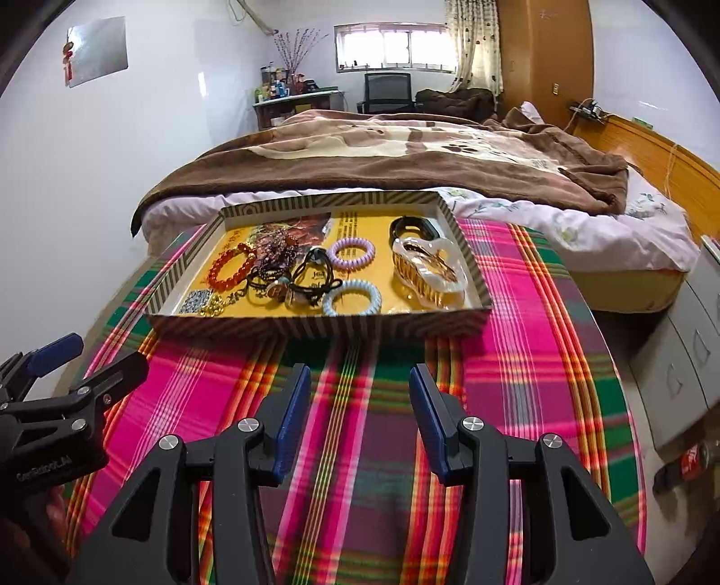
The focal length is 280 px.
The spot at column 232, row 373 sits 0.208 m from the camera.
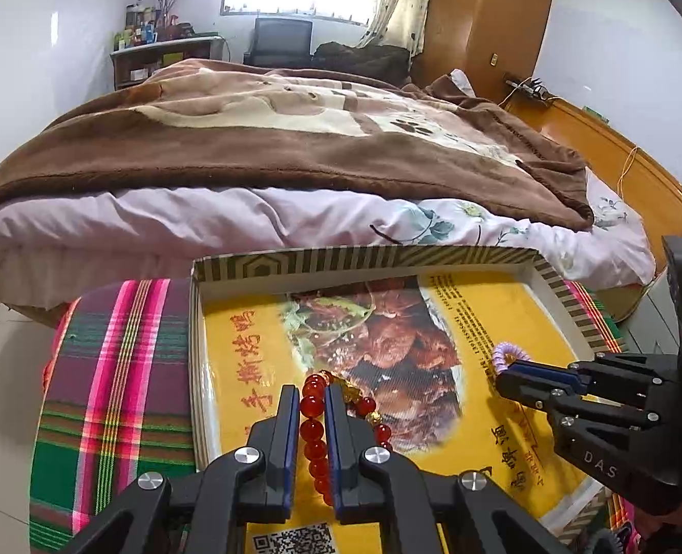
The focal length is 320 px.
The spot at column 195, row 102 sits 0.558 m from the camera.
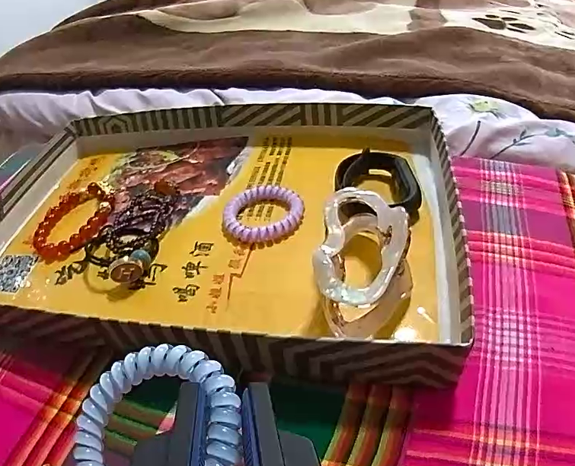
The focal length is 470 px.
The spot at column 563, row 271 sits 0.255 m from the camera.
